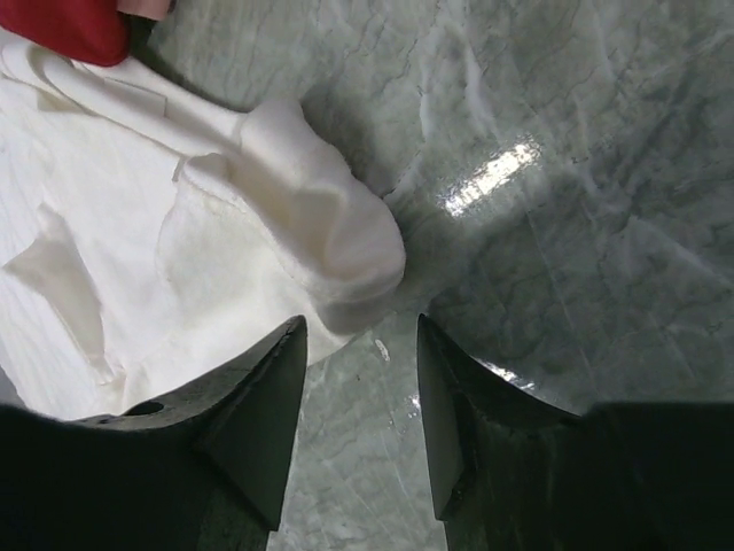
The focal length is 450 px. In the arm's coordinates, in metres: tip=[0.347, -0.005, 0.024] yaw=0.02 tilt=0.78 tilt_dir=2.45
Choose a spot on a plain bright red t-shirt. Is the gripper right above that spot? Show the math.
Plain bright red t-shirt: at (85, 31)
Going straight down, the gripper lands at: (360, 329)
Gap right in the image ≈ -0.107 m
Gap up in the image ≈ 0.093 m
Image right, in the arm's axes = (cos(yaw), sin(yaw)) = (cos(0.02), sin(0.02)) = (1.000, 0.020)
Image up, in the arm's axes = (-sin(yaw), cos(yaw)) = (-0.020, 1.000)
Move = gap right × image right + gap up × image up = -0.107 × (1.000, 0.020) + 0.093 × (-0.020, 1.000) = (-0.109, 0.091) m
Target = tip + move = (0.347, -0.005) + (-0.109, 0.091) = (0.238, 0.086) m
Distance to move = √((-0.109)² + 0.091²) = 0.142 m
Lined up (within 0.02 m)? 0.142 ≥ 0.02, so no
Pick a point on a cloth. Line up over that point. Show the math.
Cloth: at (172, 223)
Going straight down, the gripper lands at: (360, 329)
Gap right in the image ≈ -0.074 m
Gap up in the image ≈ 0.027 m
Image right, in the arm's axes = (cos(yaw), sin(yaw)) = (cos(0.02), sin(0.02)) = (1.000, 0.020)
Image up, in the arm's axes = (-sin(yaw), cos(yaw)) = (-0.020, 1.000)
Move = gap right × image right + gap up × image up = -0.074 × (1.000, 0.020) + 0.027 × (-0.020, 1.000) = (-0.075, 0.026) m
Target = tip + move = (0.347, -0.005) + (-0.075, 0.026) = (0.272, 0.021) m
Distance to move = √((-0.075)² + 0.026²) = 0.079 m
Already lined up (within 0.02 m)? 0.079 ≥ 0.02, so no
